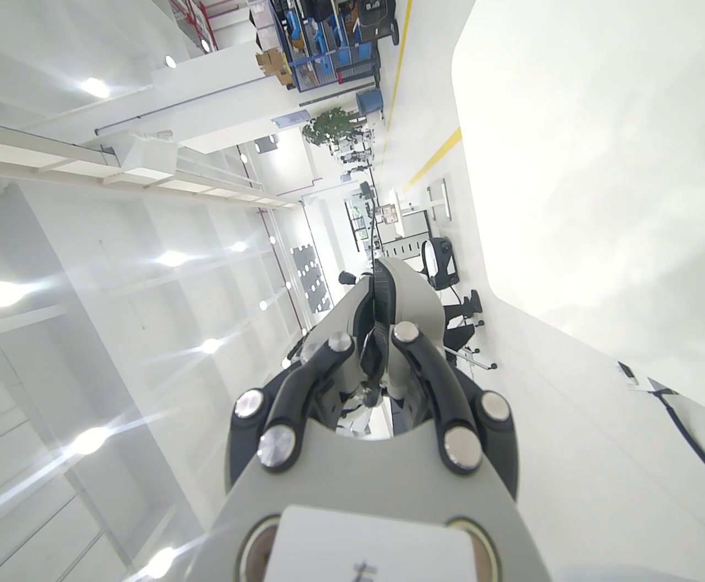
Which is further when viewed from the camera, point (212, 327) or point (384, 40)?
point (212, 327)

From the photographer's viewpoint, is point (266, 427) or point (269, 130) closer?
point (266, 427)

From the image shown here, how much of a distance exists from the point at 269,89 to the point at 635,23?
5.943 meters

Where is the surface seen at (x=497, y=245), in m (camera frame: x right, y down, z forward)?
(0.290, -0.063, 0.575)

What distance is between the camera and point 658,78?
0.212 meters

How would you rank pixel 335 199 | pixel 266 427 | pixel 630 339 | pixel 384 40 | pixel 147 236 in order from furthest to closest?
1. pixel 335 199
2. pixel 147 236
3. pixel 384 40
4. pixel 630 339
5. pixel 266 427

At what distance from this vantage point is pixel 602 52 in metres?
0.252

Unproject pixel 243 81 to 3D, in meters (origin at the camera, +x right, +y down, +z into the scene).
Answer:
(-2.439, -3.549, 4.574)

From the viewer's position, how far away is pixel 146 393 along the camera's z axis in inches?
145.16

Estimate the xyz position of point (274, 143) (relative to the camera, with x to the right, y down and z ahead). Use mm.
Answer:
(-2964, -3838, 7287)

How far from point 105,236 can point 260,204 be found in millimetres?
4124

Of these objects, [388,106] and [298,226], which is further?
[298,226]

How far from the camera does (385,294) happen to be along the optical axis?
108 millimetres

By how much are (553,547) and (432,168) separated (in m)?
4.223

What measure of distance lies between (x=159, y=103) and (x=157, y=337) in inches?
164.19

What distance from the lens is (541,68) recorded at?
332mm

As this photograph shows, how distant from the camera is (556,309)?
16.61 inches

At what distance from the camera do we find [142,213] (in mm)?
4462

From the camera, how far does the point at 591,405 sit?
4.661 feet

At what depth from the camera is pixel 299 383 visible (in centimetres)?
7.3

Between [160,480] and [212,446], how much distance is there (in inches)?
29.20

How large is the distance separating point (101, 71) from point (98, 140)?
1.030 metres

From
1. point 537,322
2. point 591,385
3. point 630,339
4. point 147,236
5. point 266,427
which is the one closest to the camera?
point 266,427
